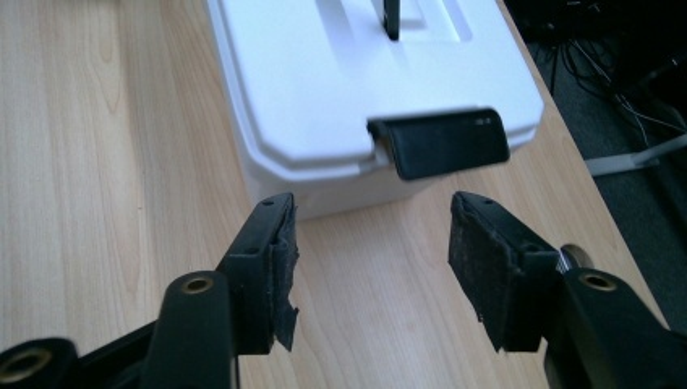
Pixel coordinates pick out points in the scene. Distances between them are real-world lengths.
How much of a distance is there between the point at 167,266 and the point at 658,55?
71.65 inches

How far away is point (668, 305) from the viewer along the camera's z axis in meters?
1.208

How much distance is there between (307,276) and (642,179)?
1.643m

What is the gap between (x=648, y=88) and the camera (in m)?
1.506

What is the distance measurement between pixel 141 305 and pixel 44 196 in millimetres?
103

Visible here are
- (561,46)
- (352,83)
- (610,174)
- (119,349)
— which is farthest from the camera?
(561,46)

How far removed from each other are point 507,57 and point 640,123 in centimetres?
171.2

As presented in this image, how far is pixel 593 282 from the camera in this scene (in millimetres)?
67

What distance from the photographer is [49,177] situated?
0.250 m

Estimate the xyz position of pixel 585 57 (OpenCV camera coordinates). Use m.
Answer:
(1.052, -0.592, 1.514)

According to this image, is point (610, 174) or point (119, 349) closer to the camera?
point (119, 349)

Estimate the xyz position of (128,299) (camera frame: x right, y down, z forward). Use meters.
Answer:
(-0.147, 0.072, 0.240)

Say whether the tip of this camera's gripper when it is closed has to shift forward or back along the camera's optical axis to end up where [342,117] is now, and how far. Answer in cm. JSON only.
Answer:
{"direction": "forward", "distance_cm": 5.1}

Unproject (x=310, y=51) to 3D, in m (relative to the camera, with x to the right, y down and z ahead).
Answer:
(-0.016, -0.070, 0.172)

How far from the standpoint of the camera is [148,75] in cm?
29.7

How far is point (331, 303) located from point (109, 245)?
16.6 centimetres

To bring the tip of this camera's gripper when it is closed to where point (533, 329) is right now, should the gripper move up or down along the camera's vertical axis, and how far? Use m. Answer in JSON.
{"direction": "down", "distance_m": 0.022}

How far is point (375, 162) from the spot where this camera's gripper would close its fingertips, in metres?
0.060

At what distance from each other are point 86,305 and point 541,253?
0.272 metres

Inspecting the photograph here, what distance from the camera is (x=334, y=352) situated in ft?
0.875

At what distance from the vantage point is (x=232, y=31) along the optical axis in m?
0.165

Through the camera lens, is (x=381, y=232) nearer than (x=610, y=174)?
Yes

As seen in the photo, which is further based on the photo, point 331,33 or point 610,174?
point 610,174

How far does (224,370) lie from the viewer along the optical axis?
0.049 m

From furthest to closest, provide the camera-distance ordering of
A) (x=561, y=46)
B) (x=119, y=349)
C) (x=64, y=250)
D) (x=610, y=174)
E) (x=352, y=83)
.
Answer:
(x=561, y=46)
(x=610, y=174)
(x=64, y=250)
(x=352, y=83)
(x=119, y=349)

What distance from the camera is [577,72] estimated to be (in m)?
1.466

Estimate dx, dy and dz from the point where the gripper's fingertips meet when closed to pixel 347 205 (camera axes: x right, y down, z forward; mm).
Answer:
(-5, 2, 173)
